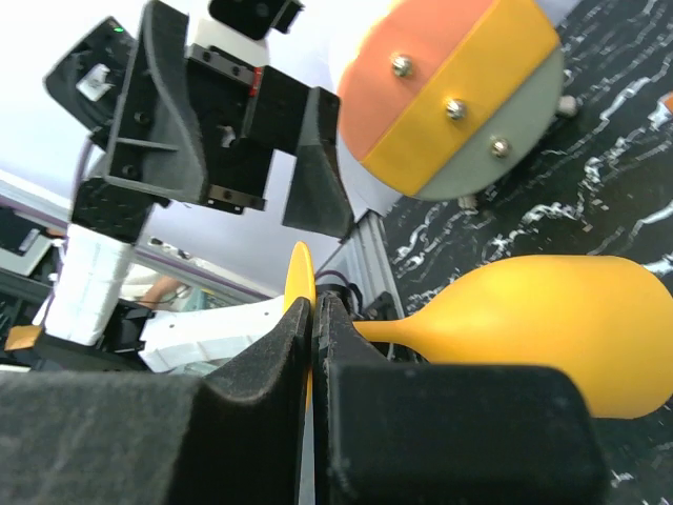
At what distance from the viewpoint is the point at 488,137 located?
458 mm

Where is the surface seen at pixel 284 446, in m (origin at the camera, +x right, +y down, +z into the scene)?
(-0.007, 0.027, 0.058)

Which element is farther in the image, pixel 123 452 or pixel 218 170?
pixel 218 170

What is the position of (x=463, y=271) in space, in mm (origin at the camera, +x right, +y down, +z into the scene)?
(157, 19, 515)

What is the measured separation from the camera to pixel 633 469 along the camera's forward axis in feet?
0.946

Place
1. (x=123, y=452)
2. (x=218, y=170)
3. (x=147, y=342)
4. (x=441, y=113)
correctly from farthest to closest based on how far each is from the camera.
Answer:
(x=147, y=342) → (x=441, y=113) → (x=218, y=170) → (x=123, y=452)

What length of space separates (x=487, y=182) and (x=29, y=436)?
52.2cm

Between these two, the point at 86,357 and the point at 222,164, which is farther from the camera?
the point at 86,357

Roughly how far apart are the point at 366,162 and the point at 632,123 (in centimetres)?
27.0

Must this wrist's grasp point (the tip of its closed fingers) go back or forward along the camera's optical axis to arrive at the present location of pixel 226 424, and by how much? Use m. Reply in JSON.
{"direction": "back", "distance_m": 0.115}

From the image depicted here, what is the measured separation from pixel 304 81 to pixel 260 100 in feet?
1.271

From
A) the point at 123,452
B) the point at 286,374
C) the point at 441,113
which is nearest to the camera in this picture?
the point at 123,452

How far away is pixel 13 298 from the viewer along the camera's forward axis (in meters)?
2.752

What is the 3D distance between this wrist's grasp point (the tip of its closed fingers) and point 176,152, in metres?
0.113

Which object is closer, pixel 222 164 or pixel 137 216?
pixel 222 164

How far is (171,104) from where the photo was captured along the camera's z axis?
203 millimetres

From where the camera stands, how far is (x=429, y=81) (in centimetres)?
41.5

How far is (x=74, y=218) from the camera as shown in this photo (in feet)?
1.326

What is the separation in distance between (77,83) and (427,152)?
334 mm

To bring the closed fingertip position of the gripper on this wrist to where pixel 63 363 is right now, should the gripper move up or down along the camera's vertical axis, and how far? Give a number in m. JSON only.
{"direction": "down", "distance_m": 0.102}

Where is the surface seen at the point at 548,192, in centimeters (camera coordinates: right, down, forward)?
(23.5, -7.2, 45.8)

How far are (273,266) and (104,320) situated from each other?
0.417 metres

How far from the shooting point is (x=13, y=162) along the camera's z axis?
66.2cm

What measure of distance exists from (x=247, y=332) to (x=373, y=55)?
0.328 meters

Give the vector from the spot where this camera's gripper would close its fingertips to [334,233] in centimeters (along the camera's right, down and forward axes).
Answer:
(0.7, -3.0, 9.3)

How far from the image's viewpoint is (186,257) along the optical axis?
0.813m

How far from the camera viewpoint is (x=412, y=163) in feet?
1.548
